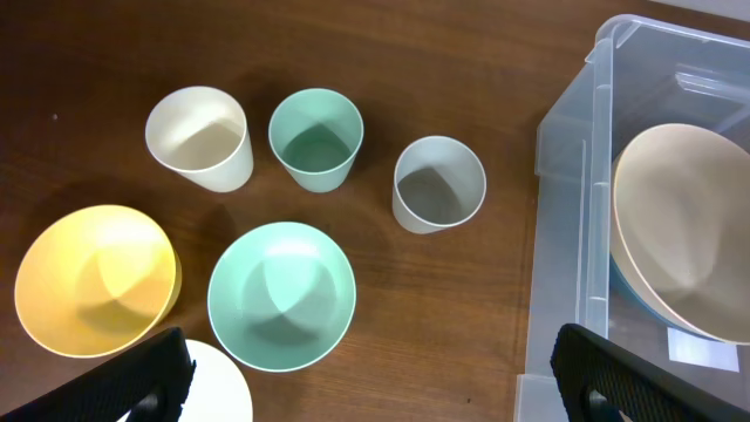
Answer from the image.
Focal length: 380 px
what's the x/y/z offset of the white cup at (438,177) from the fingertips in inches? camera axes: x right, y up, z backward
2.5, 2.7, -11.1
